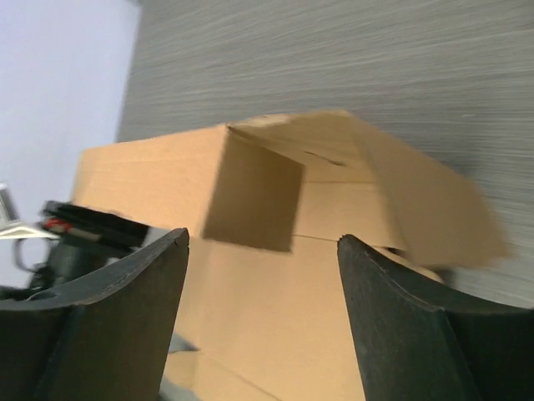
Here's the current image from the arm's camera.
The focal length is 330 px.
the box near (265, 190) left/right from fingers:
right by 1 millimeter
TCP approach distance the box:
40 millimeters
